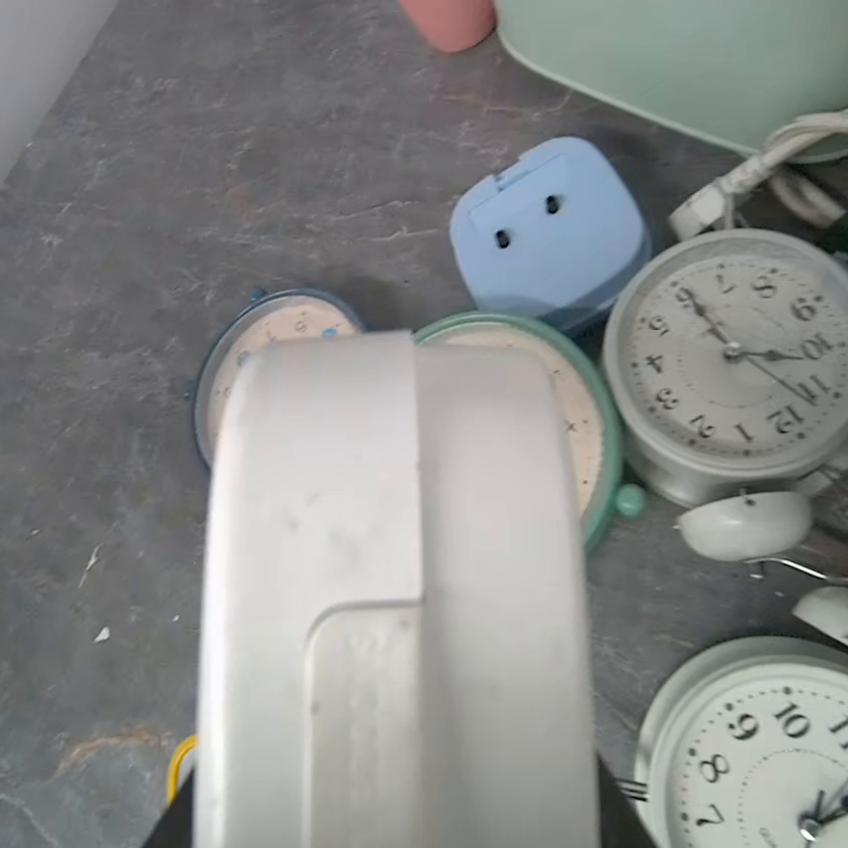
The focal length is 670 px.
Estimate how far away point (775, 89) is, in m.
0.297
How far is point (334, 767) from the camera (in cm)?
6.1
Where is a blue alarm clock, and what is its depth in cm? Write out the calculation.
Pixel: (547, 224)
Edge pixels: (470, 290), (631, 196)
Size in the image = sqrt((631 - 470)^2 + (290 - 196)^2) = 186 px
Actual size ≈ 9.0 cm
Depth = focal length * actual size / size in the image = 670 * 9.0 / 186 = 32.4 cm
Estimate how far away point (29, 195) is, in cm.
60.2
